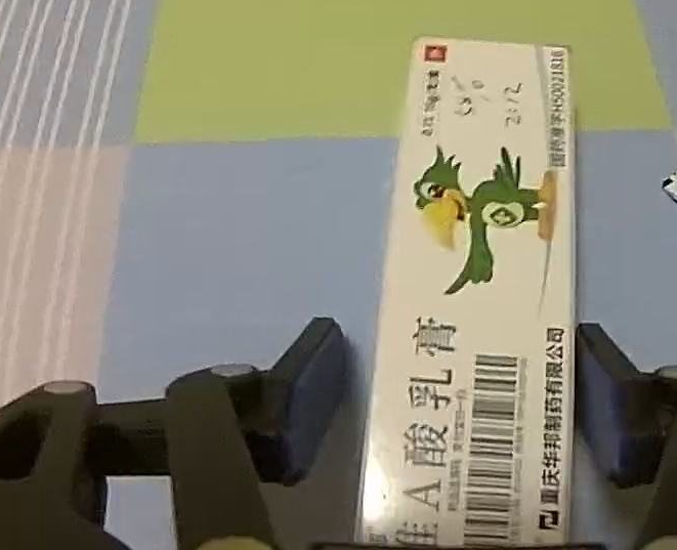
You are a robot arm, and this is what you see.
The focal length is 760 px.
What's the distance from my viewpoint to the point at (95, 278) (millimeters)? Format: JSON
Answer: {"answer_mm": 188}
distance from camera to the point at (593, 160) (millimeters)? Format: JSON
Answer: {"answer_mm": 187}
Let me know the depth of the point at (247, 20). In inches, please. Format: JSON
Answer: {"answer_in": 8.5}
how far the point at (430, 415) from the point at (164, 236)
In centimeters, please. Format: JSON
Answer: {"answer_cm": 8.6}
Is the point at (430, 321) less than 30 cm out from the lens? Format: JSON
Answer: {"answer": true}
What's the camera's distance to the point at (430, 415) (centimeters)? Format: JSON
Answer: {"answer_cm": 14.1}
